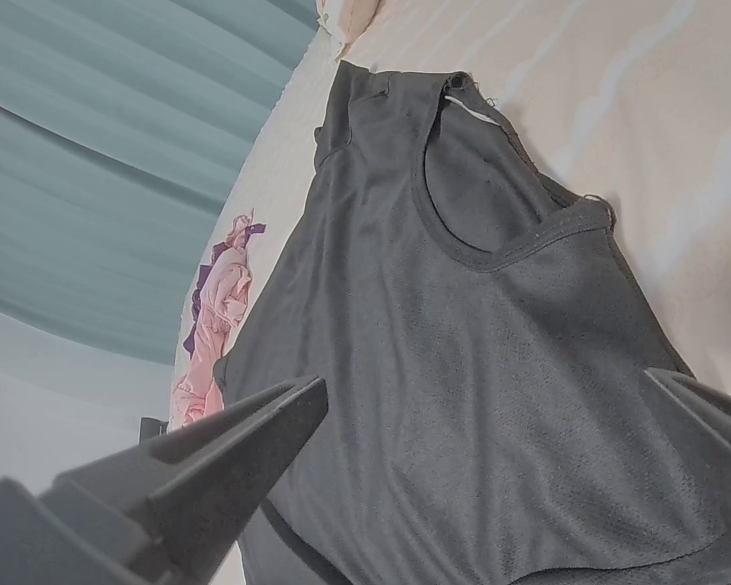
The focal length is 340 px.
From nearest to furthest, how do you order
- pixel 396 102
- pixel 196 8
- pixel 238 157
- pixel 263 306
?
pixel 396 102 < pixel 263 306 < pixel 196 8 < pixel 238 157

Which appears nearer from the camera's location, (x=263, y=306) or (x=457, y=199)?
(x=457, y=199)

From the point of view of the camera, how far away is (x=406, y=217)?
0.808 feet

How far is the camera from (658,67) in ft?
0.315

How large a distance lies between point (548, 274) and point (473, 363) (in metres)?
0.060

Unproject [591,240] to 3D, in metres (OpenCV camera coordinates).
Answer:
(0.088, -0.017, 0.115)

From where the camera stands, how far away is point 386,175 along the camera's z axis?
0.281 m

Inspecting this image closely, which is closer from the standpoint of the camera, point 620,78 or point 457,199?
point 620,78

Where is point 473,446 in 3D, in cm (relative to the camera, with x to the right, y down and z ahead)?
(4.8, 7.6, 16.0)

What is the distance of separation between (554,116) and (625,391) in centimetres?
14.5

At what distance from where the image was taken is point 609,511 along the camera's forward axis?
0.324 feet

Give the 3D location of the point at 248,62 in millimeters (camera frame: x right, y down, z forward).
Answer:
(-594, -980, 1367)

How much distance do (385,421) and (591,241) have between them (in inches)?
6.62

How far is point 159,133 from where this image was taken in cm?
153.2

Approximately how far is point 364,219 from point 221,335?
536 millimetres

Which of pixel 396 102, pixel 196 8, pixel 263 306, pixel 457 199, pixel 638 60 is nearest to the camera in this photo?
pixel 638 60

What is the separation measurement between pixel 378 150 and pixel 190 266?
7.009 feet

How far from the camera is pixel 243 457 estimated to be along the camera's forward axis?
0.240ft

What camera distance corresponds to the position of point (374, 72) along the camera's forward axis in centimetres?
40.2

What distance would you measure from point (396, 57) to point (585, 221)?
357 millimetres

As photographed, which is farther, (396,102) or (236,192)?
(236,192)

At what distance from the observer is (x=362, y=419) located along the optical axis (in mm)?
250

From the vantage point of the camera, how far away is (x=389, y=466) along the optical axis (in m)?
0.213
